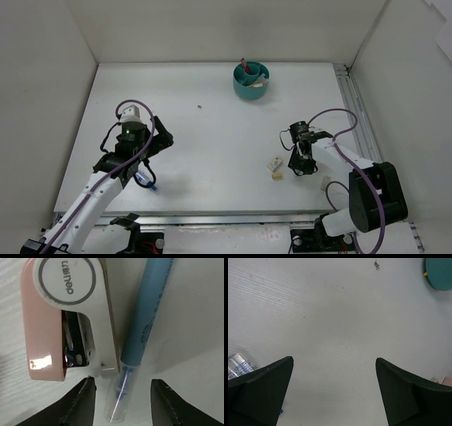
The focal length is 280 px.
Operator: Let me know the depth of the pink-and-white stapler @ 66,303.
a: 8 cm
b: 5 cm
c: 15 cm
d: 11 cm
Robot: d: 11 cm
Operator: What's the camera depth reading for the spot at pixel 56,373?
a: 3 cm
b: 7 cm
c: 13 cm
Robot: c: 13 cm
Operator: Find the real distance, not the image one, between the spot at pixel 186,356 and the spot at pixel 81,301.
a: 7 cm
b: 3 cm
c: 5 cm
d: 2 cm
Robot: a: 7 cm
Operator: Farther one, the spot at pixel 81,301 or the spot at pixel 137,354?
a: the spot at pixel 137,354
b: the spot at pixel 81,301
Robot: a: the spot at pixel 137,354
Operator: Could you check which is nearer to the camera, the spot at pixel 159,338 or the spot at pixel 65,264?
a: the spot at pixel 65,264
b: the spot at pixel 159,338
Robot: a: the spot at pixel 65,264
Operator: What's the depth of the spot at pixel 186,356 in this frame?
a: 15 cm
b: 25 cm
c: 65 cm
d: 40 cm
Robot: a: 15 cm
Operator: Estimate the distance that separates the spot at pixel 137,354 and the spot at pixel 65,264.
a: 4 cm
b: 6 cm
Robot: b: 6 cm
